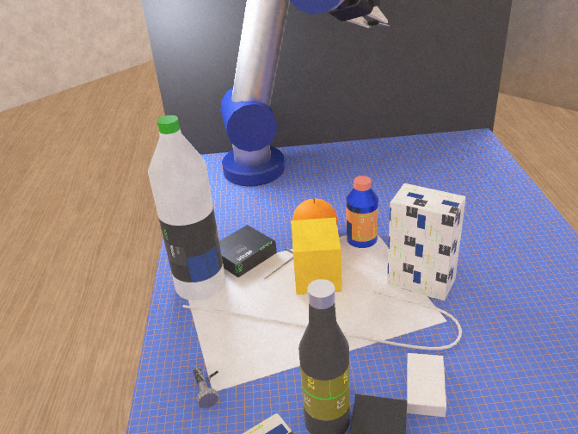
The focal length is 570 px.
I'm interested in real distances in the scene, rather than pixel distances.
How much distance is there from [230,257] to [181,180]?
0.220 m

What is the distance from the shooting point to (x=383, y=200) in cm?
118.2

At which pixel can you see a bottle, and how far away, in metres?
(362,213), 1.009 metres

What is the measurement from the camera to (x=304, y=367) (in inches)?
26.46

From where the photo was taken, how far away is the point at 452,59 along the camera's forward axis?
1313mm

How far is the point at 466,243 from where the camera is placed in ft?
3.429

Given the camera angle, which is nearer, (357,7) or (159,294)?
(159,294)

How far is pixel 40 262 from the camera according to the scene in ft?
7.594

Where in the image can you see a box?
(245,250)

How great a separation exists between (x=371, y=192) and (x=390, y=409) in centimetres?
39.9

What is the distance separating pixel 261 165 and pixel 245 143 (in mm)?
76

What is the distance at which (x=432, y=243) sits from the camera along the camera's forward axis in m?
0.873

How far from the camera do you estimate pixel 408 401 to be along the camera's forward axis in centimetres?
74.5

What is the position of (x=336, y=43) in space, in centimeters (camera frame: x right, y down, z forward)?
(10.7, -38.6, 127.2)

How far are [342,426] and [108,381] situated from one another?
125.4 cm

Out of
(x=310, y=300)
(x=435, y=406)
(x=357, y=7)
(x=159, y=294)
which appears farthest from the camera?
(x=357, y=7)

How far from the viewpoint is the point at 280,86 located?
1.319 metres

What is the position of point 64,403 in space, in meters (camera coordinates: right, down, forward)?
(-0.676, 0.560, 1.723)

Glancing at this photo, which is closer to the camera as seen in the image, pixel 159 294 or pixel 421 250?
pixel 421 250
